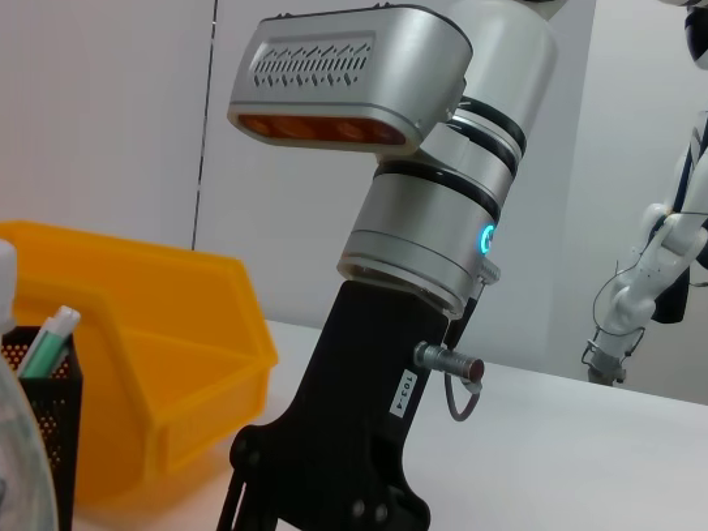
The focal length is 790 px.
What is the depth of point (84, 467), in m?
0.415
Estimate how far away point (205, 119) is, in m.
0.885
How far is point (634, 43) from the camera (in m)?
2.391
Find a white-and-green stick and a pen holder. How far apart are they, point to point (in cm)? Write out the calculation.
White-and-green stick: pixel (46, 342), depth ≈ 34.4 cm
Pen holder: pixel (63, 433), depth ≈ 30.5 cm
Difference across the image ≈ 3.7 cm
Depth difference = 34.4 − 30.5 = 3.9 cm
Straight-line distance = √(difference across the image² + depth difference²) = √(3.7² + 3.9²) = 5.4 cm
